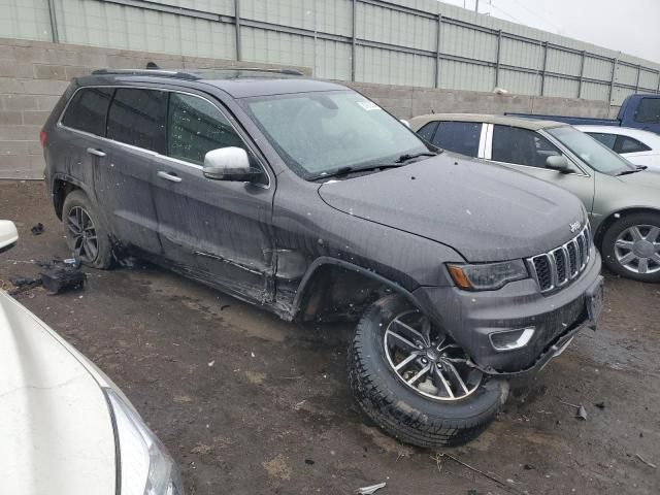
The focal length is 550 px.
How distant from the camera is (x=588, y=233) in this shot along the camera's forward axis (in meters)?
3.41

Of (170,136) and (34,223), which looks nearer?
(170,136)

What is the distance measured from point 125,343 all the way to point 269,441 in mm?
1527

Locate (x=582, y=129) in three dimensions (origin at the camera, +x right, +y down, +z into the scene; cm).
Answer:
(390, -182, 844)

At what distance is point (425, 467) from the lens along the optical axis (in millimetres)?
2701

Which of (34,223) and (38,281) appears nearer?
(38,281)

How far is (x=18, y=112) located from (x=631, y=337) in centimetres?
821

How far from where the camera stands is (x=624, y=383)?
353 cm

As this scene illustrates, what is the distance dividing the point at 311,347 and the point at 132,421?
2.14 m

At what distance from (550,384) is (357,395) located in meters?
1.37

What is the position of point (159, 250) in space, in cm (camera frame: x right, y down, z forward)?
(-132, 2, 424)

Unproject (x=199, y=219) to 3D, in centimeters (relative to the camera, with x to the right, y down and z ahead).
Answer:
(-91, -20, 380)

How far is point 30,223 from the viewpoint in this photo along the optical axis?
22.2 feet

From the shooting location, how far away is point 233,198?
3.53 m

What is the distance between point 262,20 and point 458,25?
7700mm

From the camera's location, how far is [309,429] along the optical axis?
9.77 ft

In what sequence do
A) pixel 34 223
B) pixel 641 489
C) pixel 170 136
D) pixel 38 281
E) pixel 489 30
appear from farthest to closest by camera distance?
pixel 489 30 > pixel 34 223 > pixel 38 281 > pixel 170 136 > pixel 641 489

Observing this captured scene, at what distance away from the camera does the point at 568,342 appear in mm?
2996

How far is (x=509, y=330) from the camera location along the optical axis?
2.62m

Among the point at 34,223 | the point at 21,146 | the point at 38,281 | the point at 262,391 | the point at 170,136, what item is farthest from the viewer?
the point at 21,146

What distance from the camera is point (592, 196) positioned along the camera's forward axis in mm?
5512

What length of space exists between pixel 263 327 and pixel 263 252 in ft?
2.96

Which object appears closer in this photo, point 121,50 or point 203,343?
point 203,343
